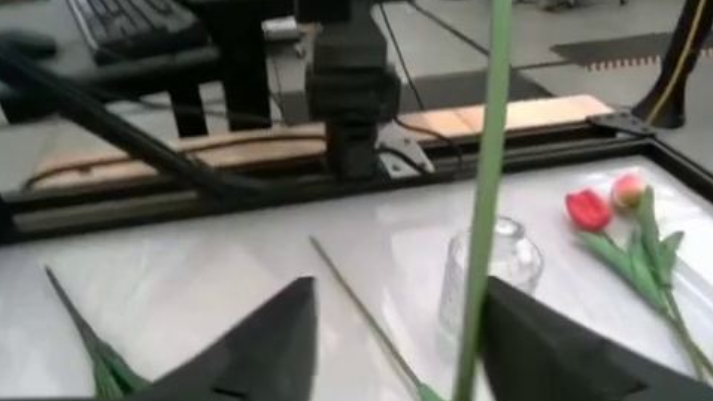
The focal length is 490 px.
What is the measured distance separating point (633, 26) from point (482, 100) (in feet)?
6.397

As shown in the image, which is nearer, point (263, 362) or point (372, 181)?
point (263, 362)

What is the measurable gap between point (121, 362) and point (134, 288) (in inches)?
3.61

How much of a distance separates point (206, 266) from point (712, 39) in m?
4.339

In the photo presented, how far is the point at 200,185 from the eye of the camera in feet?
1.546

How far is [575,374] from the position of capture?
0.065m

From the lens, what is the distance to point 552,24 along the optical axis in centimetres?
385.3

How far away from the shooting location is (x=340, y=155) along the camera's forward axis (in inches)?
19.80

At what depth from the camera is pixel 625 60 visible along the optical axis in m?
3.208

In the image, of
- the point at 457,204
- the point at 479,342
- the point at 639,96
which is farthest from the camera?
the point at 639,96

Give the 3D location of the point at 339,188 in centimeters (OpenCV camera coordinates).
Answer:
(-1.8, -1.2, 51.2)

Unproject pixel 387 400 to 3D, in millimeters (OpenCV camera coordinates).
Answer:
(21, 136, 324)

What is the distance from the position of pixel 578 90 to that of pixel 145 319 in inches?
115.46

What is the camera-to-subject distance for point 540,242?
459 mm

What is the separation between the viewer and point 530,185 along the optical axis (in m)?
0.537

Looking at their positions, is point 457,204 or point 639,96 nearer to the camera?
point 457,204

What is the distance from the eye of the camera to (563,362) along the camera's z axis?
0.068 metres

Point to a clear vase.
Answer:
[512, 260]
